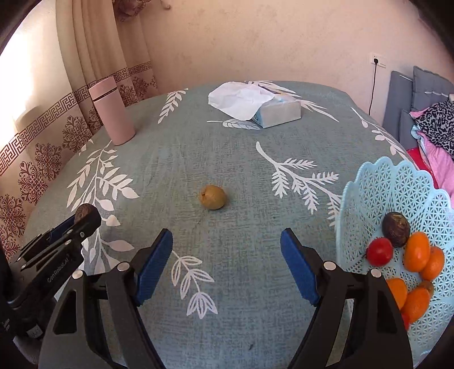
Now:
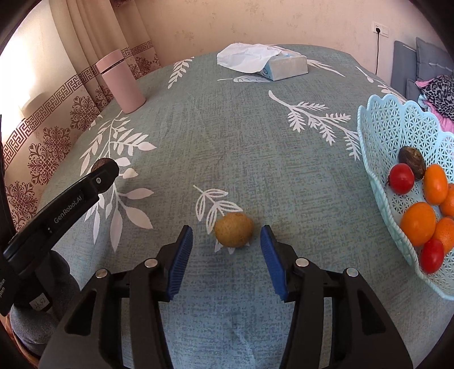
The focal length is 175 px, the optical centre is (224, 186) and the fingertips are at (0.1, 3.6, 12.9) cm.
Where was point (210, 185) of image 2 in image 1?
[186, 251]
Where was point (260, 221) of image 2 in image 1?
[229, 293]
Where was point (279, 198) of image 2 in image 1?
[250, 273]
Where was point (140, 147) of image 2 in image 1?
[124, 193]
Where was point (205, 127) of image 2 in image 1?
[187, 181]
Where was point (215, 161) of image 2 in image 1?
[193, 224]
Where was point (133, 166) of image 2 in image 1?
[116, 213]
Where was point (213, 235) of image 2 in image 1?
[186, 301]
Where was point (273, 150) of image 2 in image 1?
[251, 219]
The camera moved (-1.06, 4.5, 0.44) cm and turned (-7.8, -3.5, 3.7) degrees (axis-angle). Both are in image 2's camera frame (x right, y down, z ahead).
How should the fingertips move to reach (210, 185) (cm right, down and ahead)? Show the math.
Match in image 1: (186, 251)
Lens distortion: too large to triangulate
Depth by eye ≈ 16.8 cm
Right of the camera = (x − centre x) × depth ÷ focal length = (210 − 224) × 16.8 ÷ 175 = -1.3 cm
Down from the camera = (y − centre y) × depth ÷ focal length = (185 − 186) × 16.8 ÷ 175 = -0.1 cm
From the fingertips = (right, down, depth) − fingertips = (-1.3, -0.1, 16.8) − (0.1, 3.6, 12.9) = (-1.4, -3.7, 3.9) cm
Would the fingertips close on that exact spot? no
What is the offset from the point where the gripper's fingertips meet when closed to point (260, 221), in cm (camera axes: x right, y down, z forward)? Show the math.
Match in image 1: (229, 293)
Lens distortion: too large to triangulate
Depth by eye ≈ 13.6 cm
Right of the camera = (x − centre x) × depth ÷ focal length = (260 − 224) × 13.6 ÷ 175 = 2.8 cm
Down from the camera = (y − centre y) × depth ÷ focal length = (221 − 186) × 13.6 ÷ 175 = 2.7 cm
From the fingertips = (right, down, depth) − fingertips = (2.8, 2.7, 13.6) − (0.1, 3.6, 12.9) = (2.7, -0.9, 0.7) cm
Would the fingertips close on that exact spot? maybe
